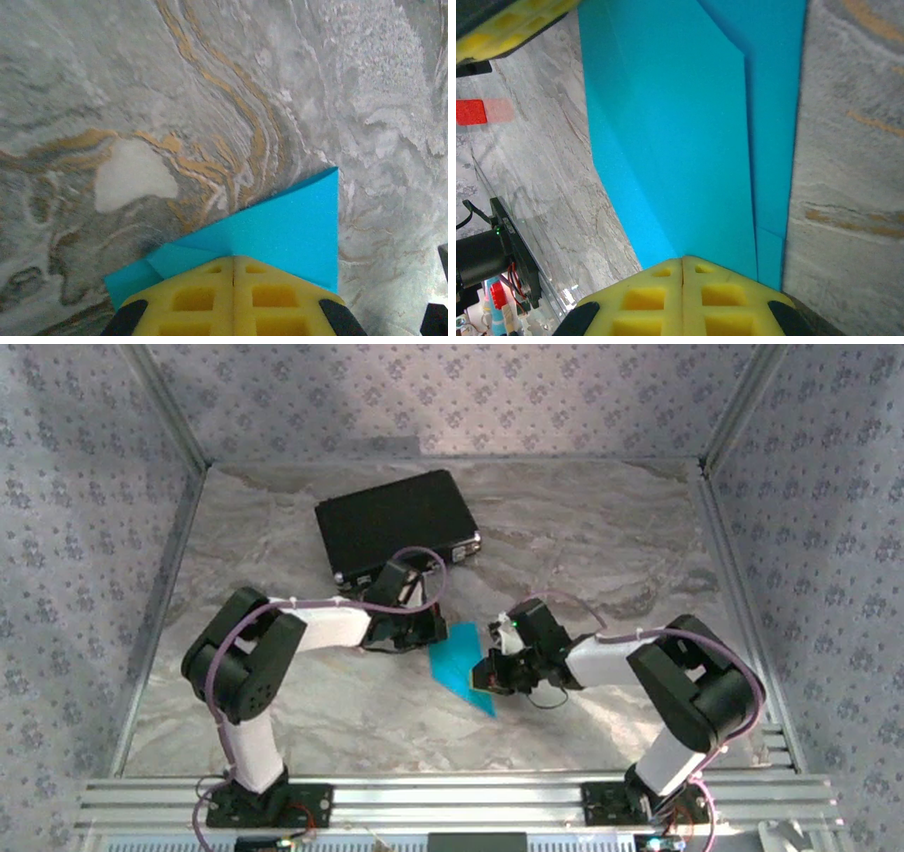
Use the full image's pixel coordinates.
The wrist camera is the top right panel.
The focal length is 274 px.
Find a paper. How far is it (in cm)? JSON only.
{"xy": [680, 140], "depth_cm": 8.2}
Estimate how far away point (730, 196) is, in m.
0.072
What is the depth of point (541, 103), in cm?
17.4
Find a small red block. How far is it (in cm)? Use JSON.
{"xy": [470, 112], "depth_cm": 32.8}
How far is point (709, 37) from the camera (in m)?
0.066
